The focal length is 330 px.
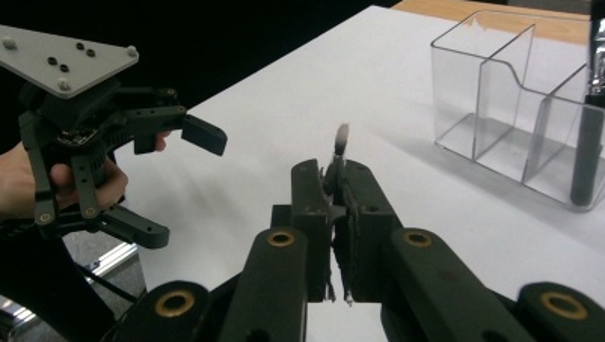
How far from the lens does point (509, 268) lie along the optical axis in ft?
0.715

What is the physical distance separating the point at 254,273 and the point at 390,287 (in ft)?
0.106

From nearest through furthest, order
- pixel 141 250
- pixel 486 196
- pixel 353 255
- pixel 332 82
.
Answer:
pixel 353 255 → pixel 486 196 → pixel 141 250 → pixel 332 82

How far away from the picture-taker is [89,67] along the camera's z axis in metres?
0.190

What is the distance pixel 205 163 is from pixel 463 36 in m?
0.298

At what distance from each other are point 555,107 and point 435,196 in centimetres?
10.5

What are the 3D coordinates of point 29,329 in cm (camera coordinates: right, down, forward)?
(-98.7, 57.3, 115.0)

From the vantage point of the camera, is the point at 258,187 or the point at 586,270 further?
the point at 258,187

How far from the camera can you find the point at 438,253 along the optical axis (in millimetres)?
67

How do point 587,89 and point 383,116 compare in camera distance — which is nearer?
point 587,89

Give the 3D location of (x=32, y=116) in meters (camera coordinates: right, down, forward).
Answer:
(-0.177, -0.036, 0.209)

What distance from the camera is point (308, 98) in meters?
0.433

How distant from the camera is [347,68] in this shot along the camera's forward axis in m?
0.457

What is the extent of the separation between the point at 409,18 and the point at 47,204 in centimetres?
51.6

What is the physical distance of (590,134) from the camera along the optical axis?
0.190 m

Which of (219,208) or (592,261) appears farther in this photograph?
(219,208)

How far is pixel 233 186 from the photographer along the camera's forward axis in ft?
1.168

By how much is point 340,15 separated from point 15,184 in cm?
114.6

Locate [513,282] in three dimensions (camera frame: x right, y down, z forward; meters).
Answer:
(0.136, 0.072, 0.211)

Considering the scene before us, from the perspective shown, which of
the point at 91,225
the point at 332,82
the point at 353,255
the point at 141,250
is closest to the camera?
the point at 353,255

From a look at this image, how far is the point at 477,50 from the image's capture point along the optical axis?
0.910 feet

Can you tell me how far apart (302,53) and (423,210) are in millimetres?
355

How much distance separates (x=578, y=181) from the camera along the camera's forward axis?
216 millimetres
